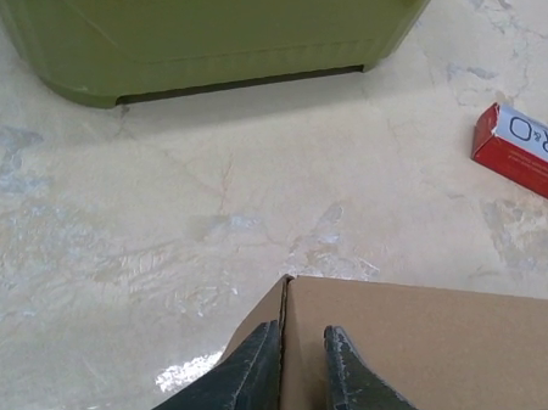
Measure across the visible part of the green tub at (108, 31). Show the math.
Actual span ≈ 30.7 cm
Edges: (10, 34), (404, 34)
Span in pixels = 404 − 10 = 394 px
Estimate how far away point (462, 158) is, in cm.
47.6
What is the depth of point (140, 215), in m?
0.35
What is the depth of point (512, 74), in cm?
55.1
